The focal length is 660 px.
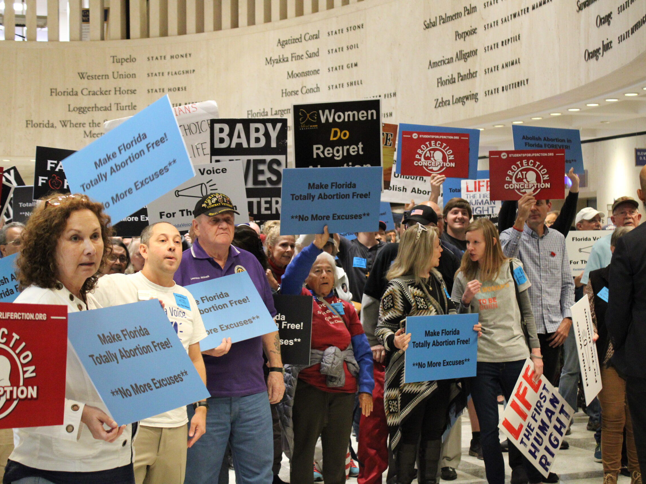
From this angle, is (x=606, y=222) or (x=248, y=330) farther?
(x=606, y=222)

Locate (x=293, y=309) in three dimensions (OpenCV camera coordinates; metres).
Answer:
(-0.17, 0.39, 3.79)

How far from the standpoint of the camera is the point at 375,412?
14.4ft

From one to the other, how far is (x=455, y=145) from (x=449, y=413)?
2.42 m

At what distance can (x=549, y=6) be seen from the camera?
313 inches

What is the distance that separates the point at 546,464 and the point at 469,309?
109 cm

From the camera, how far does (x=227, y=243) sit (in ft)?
10.9

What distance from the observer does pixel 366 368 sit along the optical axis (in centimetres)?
406

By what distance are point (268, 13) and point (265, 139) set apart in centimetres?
851

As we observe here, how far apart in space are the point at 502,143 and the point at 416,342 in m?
8.70

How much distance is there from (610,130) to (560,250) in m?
7.46

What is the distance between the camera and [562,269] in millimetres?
4981

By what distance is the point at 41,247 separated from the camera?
2001mm

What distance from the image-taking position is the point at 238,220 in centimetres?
414

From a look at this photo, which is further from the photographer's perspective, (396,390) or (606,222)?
(606,222)

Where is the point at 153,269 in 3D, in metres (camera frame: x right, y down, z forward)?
(-0.74, 0.12, 2.88)

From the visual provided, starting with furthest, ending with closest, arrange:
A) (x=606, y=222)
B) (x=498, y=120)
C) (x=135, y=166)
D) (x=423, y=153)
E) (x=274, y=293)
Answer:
(x=606, y=222)
(x=498, y=120)
(x=423, y=153)
(x=274, y=293)
(x=135, y=166)

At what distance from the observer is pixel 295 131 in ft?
13.6

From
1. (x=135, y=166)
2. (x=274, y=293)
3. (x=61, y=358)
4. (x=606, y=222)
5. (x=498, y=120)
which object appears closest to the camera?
(x=61, y=358)

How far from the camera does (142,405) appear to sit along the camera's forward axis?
2.00 meters

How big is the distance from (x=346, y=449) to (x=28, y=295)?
2.52 m

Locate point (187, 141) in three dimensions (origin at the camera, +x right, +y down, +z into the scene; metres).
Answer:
(-0.98, -0.73, 4.77)

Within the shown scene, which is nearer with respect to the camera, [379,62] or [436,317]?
[436,317]
